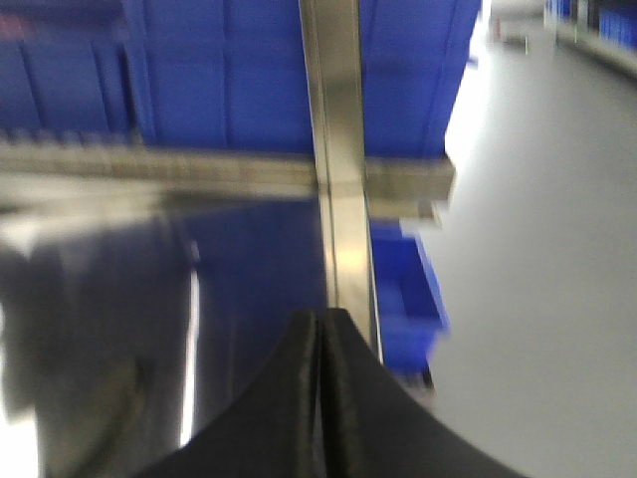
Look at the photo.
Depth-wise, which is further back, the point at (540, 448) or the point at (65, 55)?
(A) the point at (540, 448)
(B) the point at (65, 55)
(A)

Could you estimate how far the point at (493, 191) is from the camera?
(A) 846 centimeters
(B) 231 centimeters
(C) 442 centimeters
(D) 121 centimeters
(B)

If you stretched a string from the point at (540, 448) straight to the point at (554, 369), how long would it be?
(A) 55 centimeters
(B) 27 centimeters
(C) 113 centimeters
(B)

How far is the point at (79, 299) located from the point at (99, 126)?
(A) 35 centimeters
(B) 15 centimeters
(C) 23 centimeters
(A)

